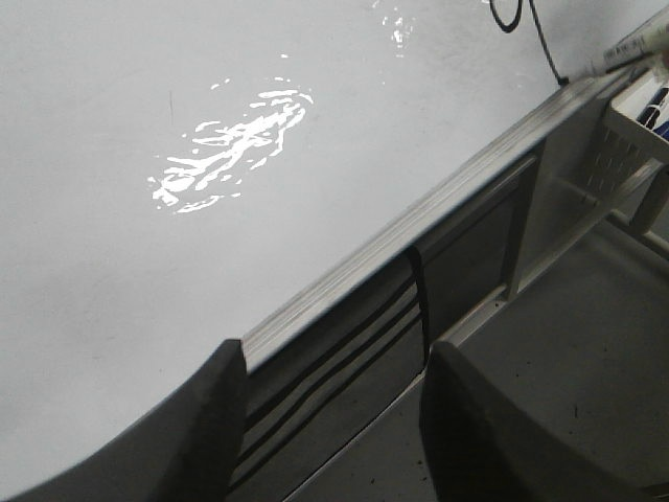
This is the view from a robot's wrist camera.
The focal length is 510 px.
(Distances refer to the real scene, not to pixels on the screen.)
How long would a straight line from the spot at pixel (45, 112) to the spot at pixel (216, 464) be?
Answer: 21.4 centimeters.
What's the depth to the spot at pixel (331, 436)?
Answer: 58.2 centimeters.
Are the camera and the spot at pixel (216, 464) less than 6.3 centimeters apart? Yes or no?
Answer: No.
